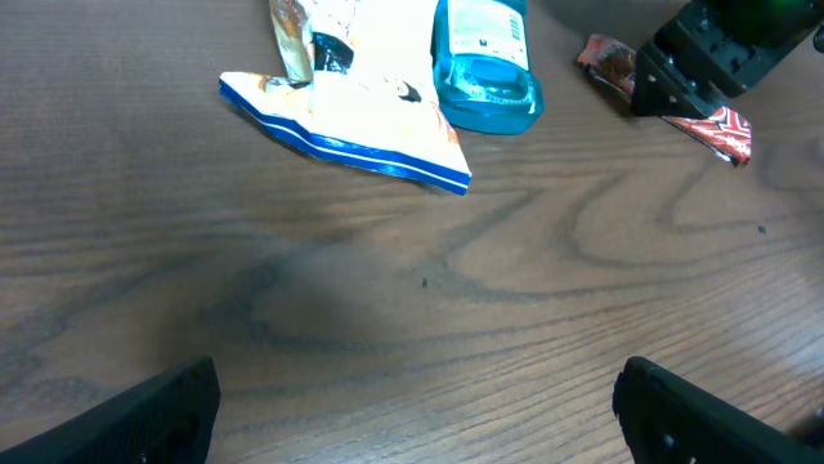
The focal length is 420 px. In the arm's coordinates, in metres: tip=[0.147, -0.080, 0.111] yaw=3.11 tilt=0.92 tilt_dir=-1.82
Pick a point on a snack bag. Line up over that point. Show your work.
Snack bag: pixel (350, 110)
Spot straight below the gripper: (340, 404)
Offset right in the picture ~ -0.013 m (measured parallel to the ground, though from here the point appears right of the landing spot)
Offset up in the picture ~ 0.139 m
Picture right, in the arm's axes = (cos(yaw), sin(yaw)) = (cos(3.11), sin(3.11)) = (-1.000, 0.032)
Picture up, in the arm's axes = (-sin(yaw), cos(yaw)) = (-0.032, -1.000)
Move = offset right * picture right + offset up * picture up = -0.013 * (-1.000, 0.032) + 0.139 * (-0.032, -1.000) = (0.009, -0.139) m
Goal = tip + move = (0.147, -0.080) + (0.009, -0.139) = (0.156, -0.219) m
Length of the move = sqrt(0.009**2 + (-0.139)**2) = 0.139 m
Lined up before the move (within 0.02 m)? 0.139 >= 0.02, so no
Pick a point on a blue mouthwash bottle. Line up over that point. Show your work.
Blue mouthwash bottle: pixel (491, 96)
Spot straight below the gripper: (340, 404)
Offset right in the picture ~ 0.074 m
Offset up in the picture ~ 0.181 m
Picture right, in the arm's axes = (cos(yaw), sin(yaw)) = (cos(3.11), sin(3.11)) = (-1.000, 0.032)
Picture up, in the arm's axes = (-sin(yaw), cos(yaw)) = (-0.032, -1.000)
Move = offset right * picture right + offset up * picture up = 0.074 * (-1.000, 0.032) + 0.181 * (-0.032, -1.000) = (-0.080, -0.179) m
Goal = tip + move = (0.147, -0.080) + (-0.080, -0.179) = (0.067, -0.259) m
Length of the move = sqrt((-0.080)**2 + (-0.179)**2) = 0.196 m
Lined up before the move (within 0.02 m)? 0.196 >= 0.02, so no
